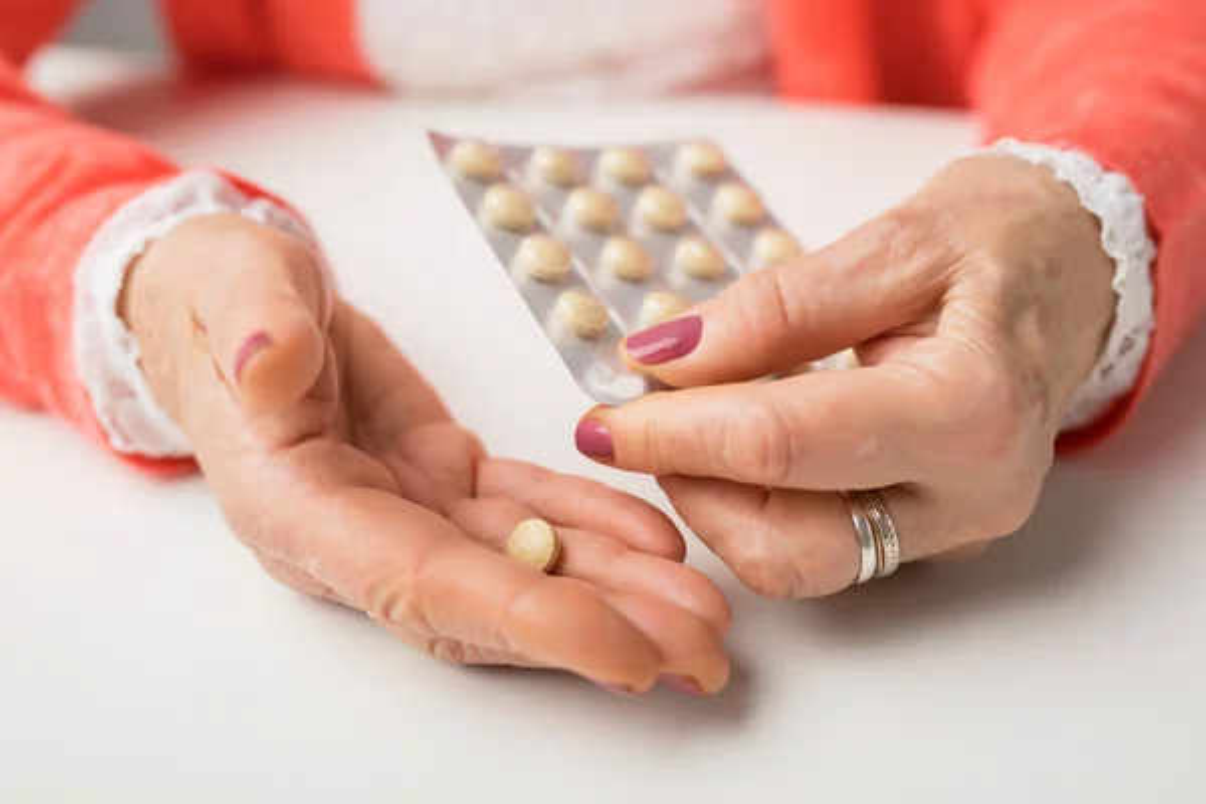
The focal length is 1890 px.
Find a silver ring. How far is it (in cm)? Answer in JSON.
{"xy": [863, 537], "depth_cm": 43.1}
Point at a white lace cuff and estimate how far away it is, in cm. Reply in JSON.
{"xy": [1126, 270], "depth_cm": 47.8}
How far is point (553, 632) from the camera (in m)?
0.39
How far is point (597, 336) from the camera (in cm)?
47.6
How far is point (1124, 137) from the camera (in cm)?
50.6
